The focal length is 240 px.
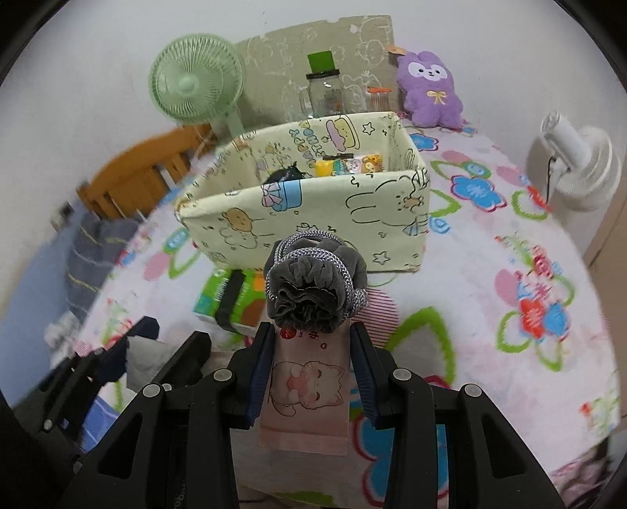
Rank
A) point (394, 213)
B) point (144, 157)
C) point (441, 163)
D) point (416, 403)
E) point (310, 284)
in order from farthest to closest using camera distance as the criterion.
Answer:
point (144, 157) → point (441, 163) → point (394, 213) → point (310, 284) → point (416, 403)

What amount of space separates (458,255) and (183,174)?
848 mm

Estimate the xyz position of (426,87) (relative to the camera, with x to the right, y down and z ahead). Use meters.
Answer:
(0.241, -0.378, 0.355)

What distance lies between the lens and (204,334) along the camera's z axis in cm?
12.5

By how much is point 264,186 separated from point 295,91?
552 mm

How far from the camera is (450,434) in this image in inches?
2.40

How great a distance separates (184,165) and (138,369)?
0.794 m

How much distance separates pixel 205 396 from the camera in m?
0.064

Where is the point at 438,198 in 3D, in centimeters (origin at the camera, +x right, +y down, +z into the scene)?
(15.3, -8.5, 25.3)

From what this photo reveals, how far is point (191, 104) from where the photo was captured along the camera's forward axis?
1.170ft

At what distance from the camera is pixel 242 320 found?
182 mm

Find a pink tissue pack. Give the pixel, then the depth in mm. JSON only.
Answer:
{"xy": [307, 387], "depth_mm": 98}

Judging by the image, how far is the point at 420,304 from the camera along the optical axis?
0.589 ft

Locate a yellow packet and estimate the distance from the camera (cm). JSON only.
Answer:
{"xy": [348, 166], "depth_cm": 23.6}

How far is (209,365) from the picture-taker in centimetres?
12.2

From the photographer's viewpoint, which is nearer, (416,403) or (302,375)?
(416,403)

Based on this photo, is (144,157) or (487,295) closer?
(487,295)

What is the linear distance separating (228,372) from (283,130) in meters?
0.263

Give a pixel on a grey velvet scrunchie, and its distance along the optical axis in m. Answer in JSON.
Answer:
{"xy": [313, 286], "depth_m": 0.100}

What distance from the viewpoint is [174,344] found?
0.207m
